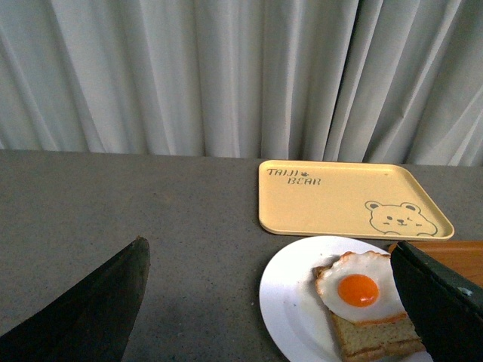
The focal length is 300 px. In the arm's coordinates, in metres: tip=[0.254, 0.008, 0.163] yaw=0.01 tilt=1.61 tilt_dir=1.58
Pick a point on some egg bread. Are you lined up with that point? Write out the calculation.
Egg bread: pixel (363, 289)
Spot straight below the gripper: below the image
Offset right in the image: about 0.135 m
Offset up in the image: about 0.164 m
Image right, in the arm's axes = (cos(yaw), sin(yaw)) = (cos(0.01), sin(0.01)) = (1.000, 0.010)
Image up, in the arm's axes = (-sin(yaw), cos(yaw)) = (-0.010, 1.000)
Move = offset right * image right + offset up * image up = 0.135 * (1.000, 0.010) + 0.164 * (-0.010, 1.000) = (0.133, 0.165) m
New position = tip + move = (0.254, 0.008) + (0.133, 0.165) = (0.387, 0.173) m
Length of the move = sqrt(0.133^2 + 0.165^2) = 0.212 m
Lined up (within 0.02 m)? 0.212 >= 0.02, so no
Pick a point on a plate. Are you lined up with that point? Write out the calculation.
Plate: pixel (290, 302)
Spot straight below the gripper: below the image
Offset right in the image: about 0.058 m
Offset up in the image: about 0.173 m
Image right, in the arm's axes = (cos(yaw), sin(yaw)) = (cos(0.01), sin(0.01)) = (1.000, 0.010)
Image up, in the arm's axes = (-sin(yaw), cos(yaw)) = (-0.010, 1.000)
Move = offset right * image right + offset up * image up = 0.058 * (1.000, 0.010) + 0.173 * (-0.010, 1.000) = (0.056, 0.174) m
New position = tip + move = (0.254, 0.008) + (0.056, 0.174) = (0.310, 0.182) m
Length of the move = sqrt(0.056^2 + 0.174^2) = 0.183 m
Lined up (within 0.02 m)? 0.183 >= 0.02, so no
